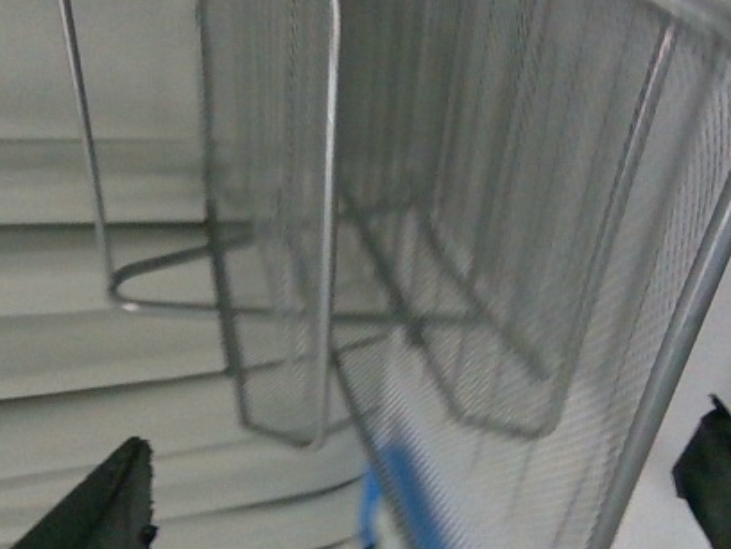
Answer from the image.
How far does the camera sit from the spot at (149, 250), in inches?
23.3 in
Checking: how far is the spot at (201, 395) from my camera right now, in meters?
0.700 m
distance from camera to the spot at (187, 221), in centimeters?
59.0 cm
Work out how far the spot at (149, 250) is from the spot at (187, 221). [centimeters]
4.1 cm
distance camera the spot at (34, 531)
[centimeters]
7.6 cm
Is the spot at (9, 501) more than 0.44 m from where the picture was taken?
yes
